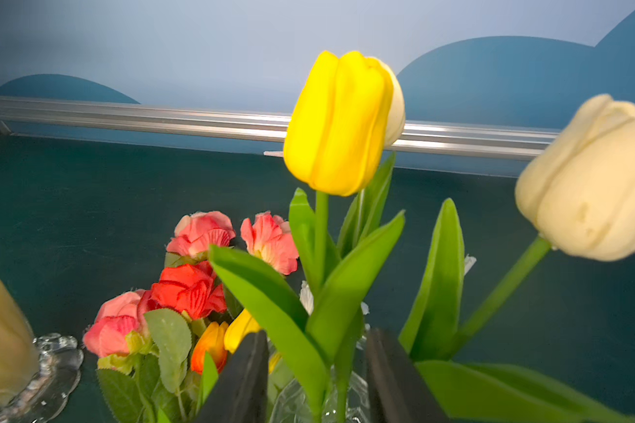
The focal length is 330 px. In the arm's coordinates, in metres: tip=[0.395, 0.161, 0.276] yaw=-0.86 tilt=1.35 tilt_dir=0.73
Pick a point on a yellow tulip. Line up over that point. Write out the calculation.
Yellow tulip: at (341, 123)
Spot straight below the gripper: below the image
Error right in the image ≈ 0.012 m
Error up in the image ≈ 0.058 m
Image right, in the arm's axes = (cos(yaw), sin(yaw)) = (cos(-0.86), sin(-0.86)) = (0.652, -0.758)
Image up, in the arm's axes = (-sin(yaw), cos(yaw)) = (0.758, 0.652)
Move = error right × image right + error up × image up = 0.012 × (0.652, -0.758) + 0.058 × (0.758, 0.652) = (0.052, 0.029) m
Target = tip + move = (0.395, 0.161) + (0.052, 0.029) = (0.447, 0.190) m
Distance to move = √(0.052² + 0.029²) = 0.060 m
Lined up before moving (within 0.02 m)? 0.060 ≥ 0.02, so no
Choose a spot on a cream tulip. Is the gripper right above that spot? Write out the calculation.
Cream tulip: at (602, 179)
Spot straight below the gripper: below the image
Error right in the image ≈ 0.084 m
Error up in the image ≈ 0.028 m
Image right, in the arm's axes = (cos(yaw), sin(yaw)) = (cos(-0.86), sin(-0.86)) = (0.652, -0.758)
Image up, in the arm's axes = (-sin(yaw), cos(yaw)) = (0.758, 0.652)
Move = error right × image right + error up × image up = 0.084 × (0.652, -0.758) + 0.028 × (0.758, 0.652) = (0.076, -0.045) m
Target = tip + move = (0.395, 0.161) + (0.076, -0.045) = (0.471, 0.116) m
Distance to move = √(0.076² + (-0.045)²) = 0.088 m
Lined up (within 0.02 m)? 0.088 ≥ 0.02, so no
